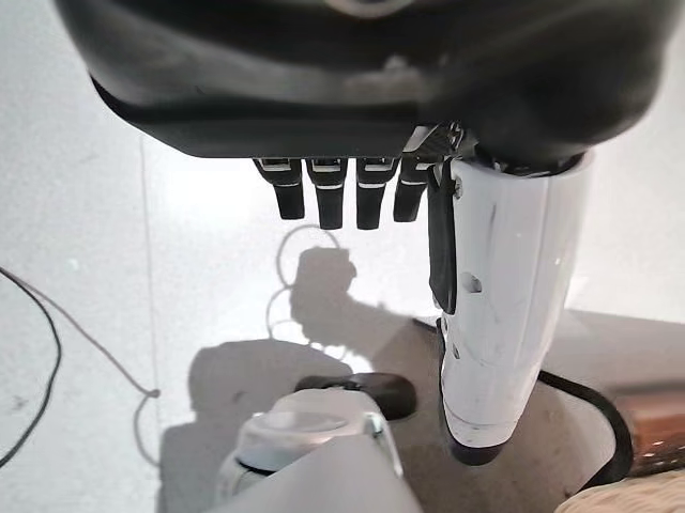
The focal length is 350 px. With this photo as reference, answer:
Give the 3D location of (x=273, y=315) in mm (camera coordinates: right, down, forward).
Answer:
(-116, 97, 519)

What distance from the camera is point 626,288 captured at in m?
0.59

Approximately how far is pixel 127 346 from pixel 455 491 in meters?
0.51

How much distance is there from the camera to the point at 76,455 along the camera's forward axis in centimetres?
46.0

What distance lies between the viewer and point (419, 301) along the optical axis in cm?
55.0

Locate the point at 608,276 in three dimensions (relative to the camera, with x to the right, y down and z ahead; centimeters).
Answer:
(43.1, 4.3, 58.6)

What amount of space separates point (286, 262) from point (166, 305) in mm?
180

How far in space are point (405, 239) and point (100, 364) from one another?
475mm

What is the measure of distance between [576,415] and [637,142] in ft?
1.60

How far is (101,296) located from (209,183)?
0.22 m

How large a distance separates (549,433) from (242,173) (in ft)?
2.03

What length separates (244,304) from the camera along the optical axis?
0.52 meters

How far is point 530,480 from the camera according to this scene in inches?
20.03

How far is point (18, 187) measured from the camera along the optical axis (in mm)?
515

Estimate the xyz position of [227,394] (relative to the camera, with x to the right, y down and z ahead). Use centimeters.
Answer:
(-17.4, 20.2, 49.1)

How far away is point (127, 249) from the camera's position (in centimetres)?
51.3

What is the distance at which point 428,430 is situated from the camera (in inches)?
20.21

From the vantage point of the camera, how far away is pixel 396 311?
0.54 m
